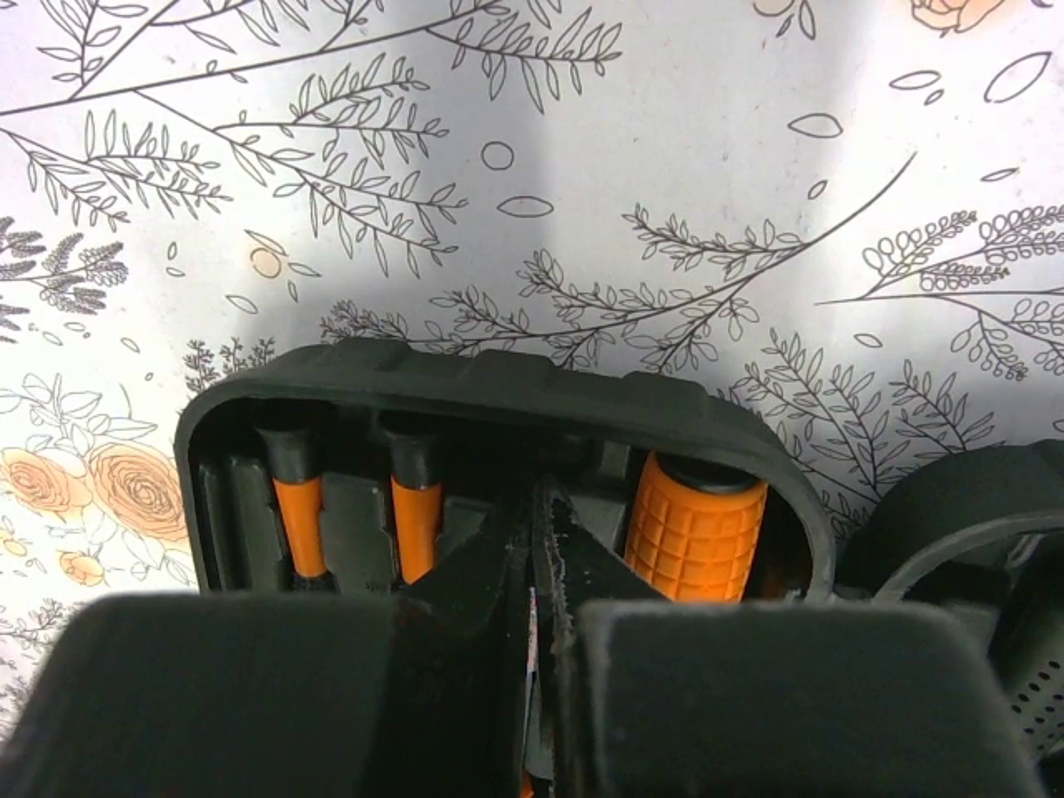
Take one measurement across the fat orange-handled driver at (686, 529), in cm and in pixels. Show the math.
Real size: about 2.5 cm
Edges: (632, 517), (755, 546)
Apparent size = sqrt((755 - 632)^2 + (546 - 517)^2) = 126 px
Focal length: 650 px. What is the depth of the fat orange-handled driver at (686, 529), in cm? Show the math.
Depth = focal length * real size / apparent size = 650 * 2.5 / 126 = 12.9 cm
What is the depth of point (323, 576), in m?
0.17
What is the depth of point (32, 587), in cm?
24.3
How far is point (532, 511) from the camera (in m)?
0.12
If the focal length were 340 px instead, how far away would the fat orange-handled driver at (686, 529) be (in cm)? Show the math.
Depth = focal length * real size / apparent size = 340 * 2.5 / 126 = 6.7 cm
